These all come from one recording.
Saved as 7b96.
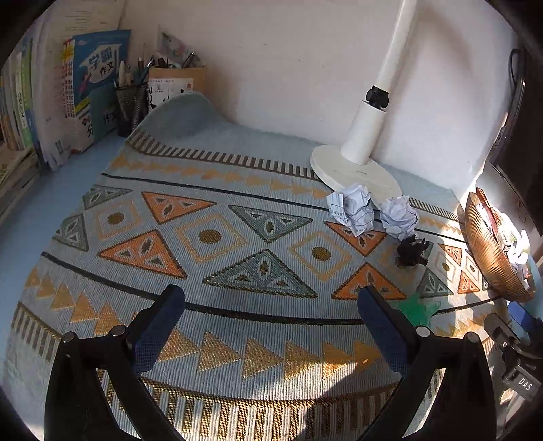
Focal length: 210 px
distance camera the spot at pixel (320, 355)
About 11.8 cm from the camera.
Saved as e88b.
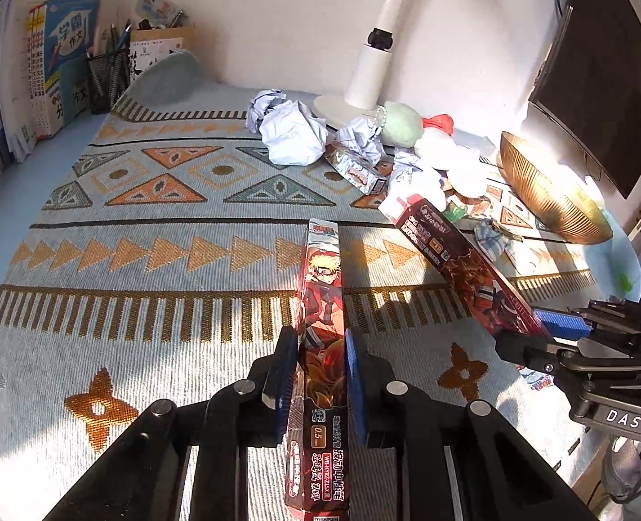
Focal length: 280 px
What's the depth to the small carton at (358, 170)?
That's 22.7 cm.
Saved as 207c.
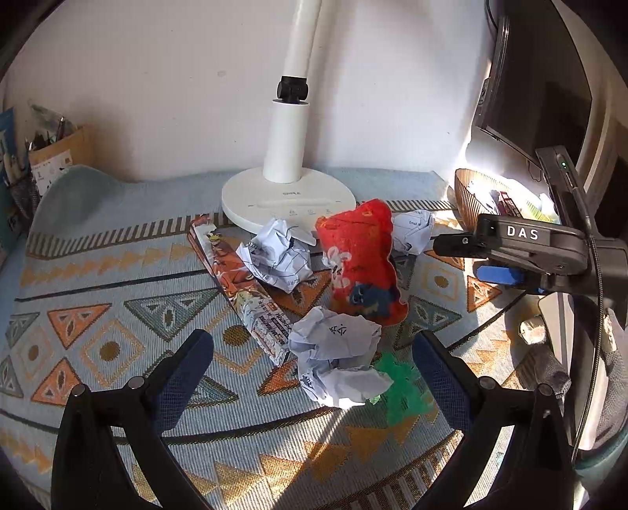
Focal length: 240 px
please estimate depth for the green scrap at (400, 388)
It's roughly 12.2 cm from the lens.
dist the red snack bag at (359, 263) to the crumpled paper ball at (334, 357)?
Best guess: 6.5 cm.
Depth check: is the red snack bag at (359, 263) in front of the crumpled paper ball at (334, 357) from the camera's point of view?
No.
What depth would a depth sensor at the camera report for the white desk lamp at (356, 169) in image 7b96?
Estimated at 28.6 cm.
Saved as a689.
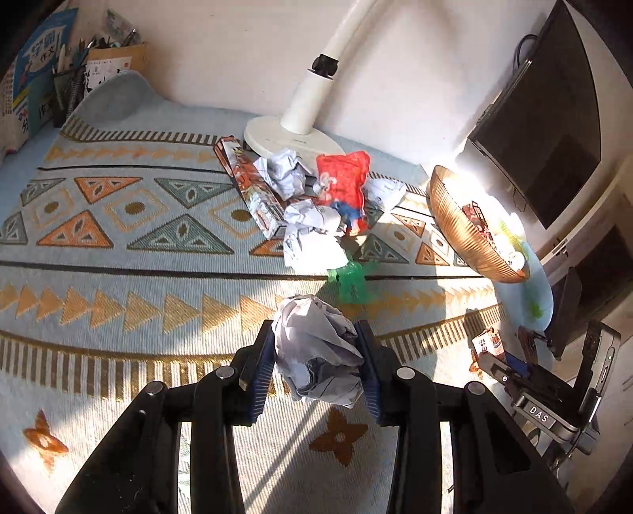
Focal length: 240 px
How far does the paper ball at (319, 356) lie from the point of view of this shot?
Estimated at 9.3 cm.
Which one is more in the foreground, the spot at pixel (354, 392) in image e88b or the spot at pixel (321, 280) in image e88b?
the spot at pixel (354, 392) in image e88b
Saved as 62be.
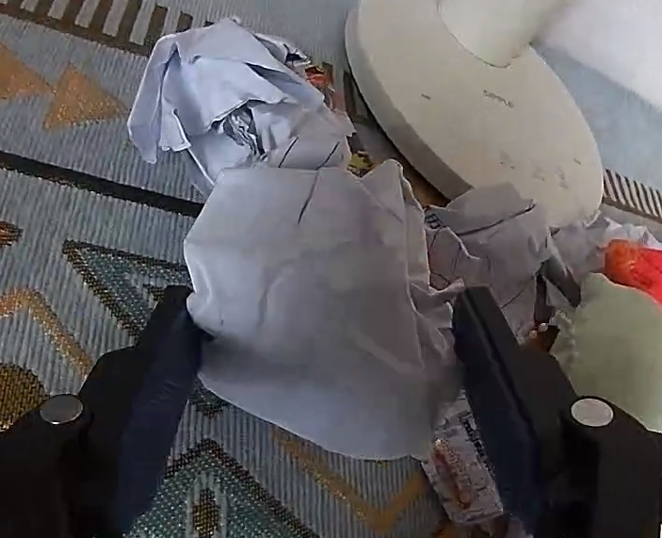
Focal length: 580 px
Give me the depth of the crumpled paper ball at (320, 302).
Roughly 9.8 cm from the viewpoint.
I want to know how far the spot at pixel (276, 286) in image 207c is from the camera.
The camera is 18.5 cm from the spot at pixel (276, 286) in image 207c.
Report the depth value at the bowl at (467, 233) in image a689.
Roughly 28.2 cm.
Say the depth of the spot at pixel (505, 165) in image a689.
Around 40.6 cm.
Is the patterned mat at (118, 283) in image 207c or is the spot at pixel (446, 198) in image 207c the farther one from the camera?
My answer is the spot at pixel (446, 198) in image 207c.
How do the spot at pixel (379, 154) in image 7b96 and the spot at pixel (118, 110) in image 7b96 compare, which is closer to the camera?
Pretty sure it's the spot at pixel (118, 110) in image 7b96.
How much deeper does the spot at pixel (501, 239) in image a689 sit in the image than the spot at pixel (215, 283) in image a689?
Around 20.9 cm, I think.
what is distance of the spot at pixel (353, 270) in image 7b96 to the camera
Estimated at 17.5 cm.
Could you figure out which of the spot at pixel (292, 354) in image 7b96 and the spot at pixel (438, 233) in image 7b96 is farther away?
The spot at pixel (438, 233) in image 7b96 is further.
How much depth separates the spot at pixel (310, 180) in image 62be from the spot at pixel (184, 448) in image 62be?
3.2 cm.
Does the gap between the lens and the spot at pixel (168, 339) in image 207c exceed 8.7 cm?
Yes.
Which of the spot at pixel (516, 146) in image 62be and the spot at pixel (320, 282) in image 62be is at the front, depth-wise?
The spot at pixel (320, 282) in image 62be is closer.
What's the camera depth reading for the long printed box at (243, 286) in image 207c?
The long printed box at (243, 286) in image 207c sits about 15.7 cm away.
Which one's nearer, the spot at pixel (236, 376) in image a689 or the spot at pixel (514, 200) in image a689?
Pretty sure it's the spot at pixel (236, 376) in image a689.
